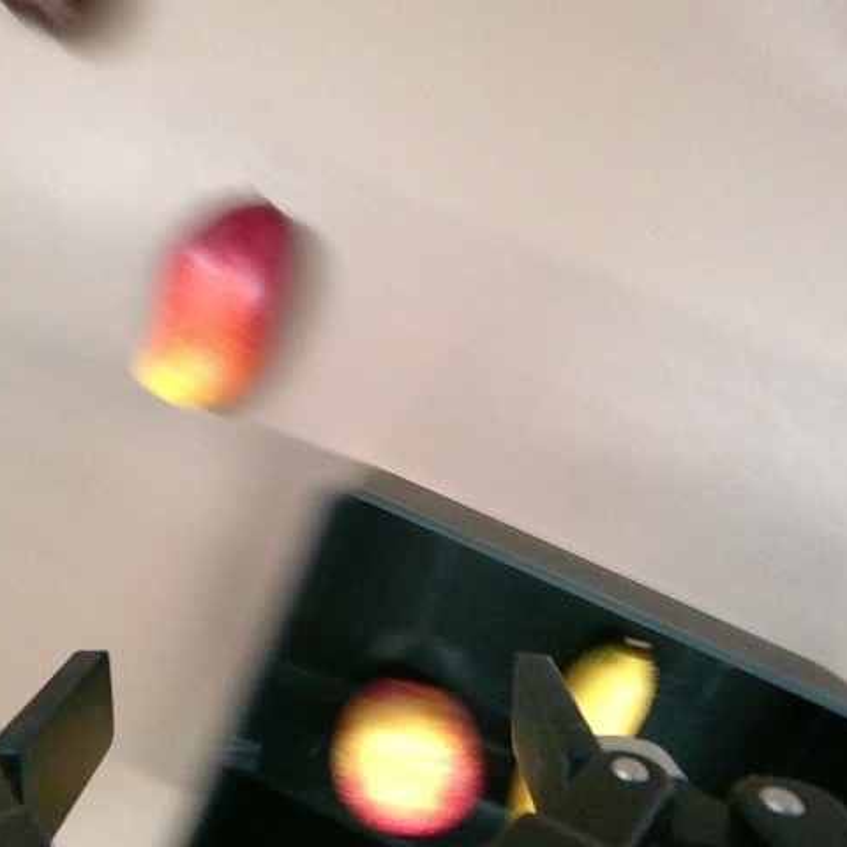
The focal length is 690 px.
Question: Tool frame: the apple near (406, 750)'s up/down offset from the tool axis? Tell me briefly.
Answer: Looks like 12.1 cm down.

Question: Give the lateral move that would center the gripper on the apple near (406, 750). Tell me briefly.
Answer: It comes to 3.7 cm right.

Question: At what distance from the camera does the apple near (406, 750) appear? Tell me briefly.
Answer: About 35.6 cm from the camera.

